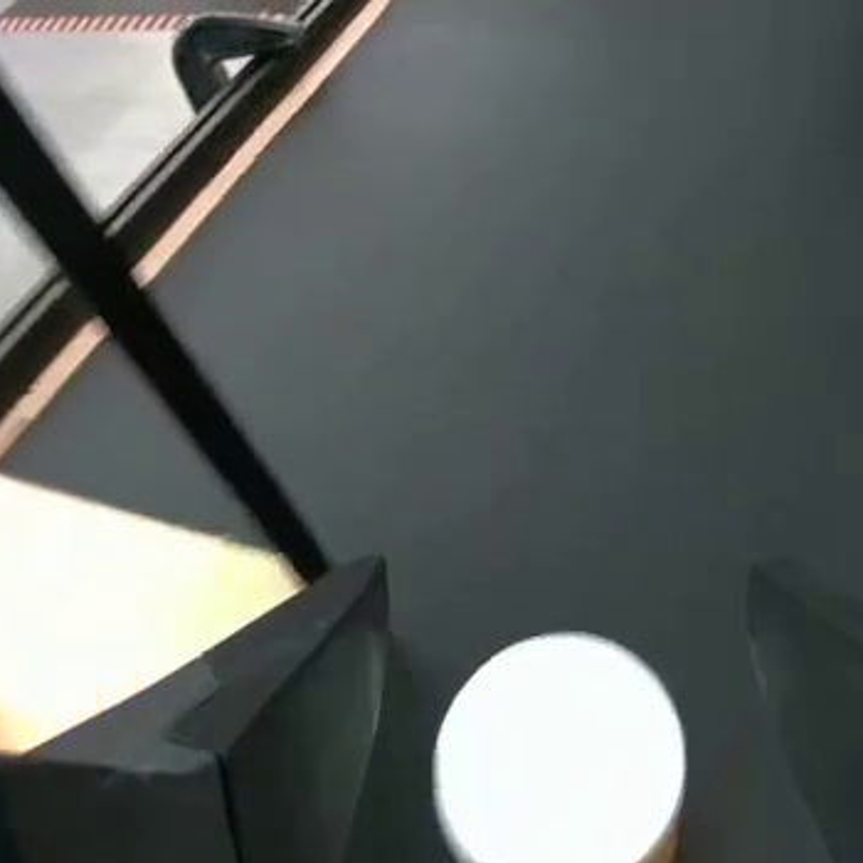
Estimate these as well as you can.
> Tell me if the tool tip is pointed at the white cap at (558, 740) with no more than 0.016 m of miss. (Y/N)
N.
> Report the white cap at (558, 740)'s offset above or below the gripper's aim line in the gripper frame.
Down 3.8 cm.
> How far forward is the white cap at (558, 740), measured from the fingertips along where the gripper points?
1.6 cm.
